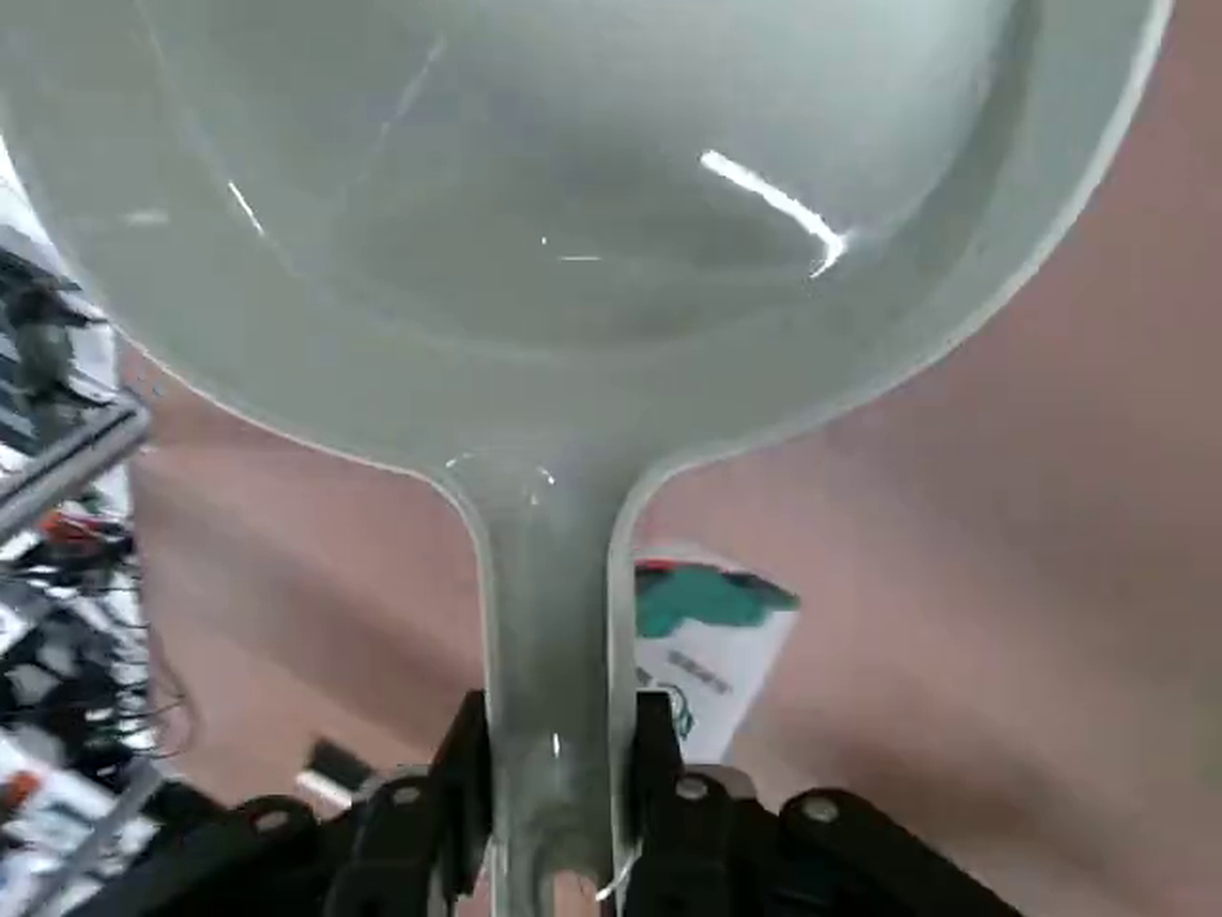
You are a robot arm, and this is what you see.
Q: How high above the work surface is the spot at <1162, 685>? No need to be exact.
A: About 0 mm.
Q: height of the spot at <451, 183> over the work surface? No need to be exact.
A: About 261 mm.
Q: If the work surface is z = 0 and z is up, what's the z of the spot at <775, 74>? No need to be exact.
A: About 236 mm.
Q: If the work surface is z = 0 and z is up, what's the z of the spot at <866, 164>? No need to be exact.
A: About 238 mm.
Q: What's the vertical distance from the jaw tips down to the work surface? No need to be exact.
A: About 341 mm.
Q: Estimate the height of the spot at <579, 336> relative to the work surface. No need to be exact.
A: About 272 mm.
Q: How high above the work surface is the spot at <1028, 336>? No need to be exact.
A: About 0 mm.
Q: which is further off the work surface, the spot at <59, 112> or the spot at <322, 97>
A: The spot at <59, 112>.
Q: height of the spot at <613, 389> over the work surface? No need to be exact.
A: About 287 mm.
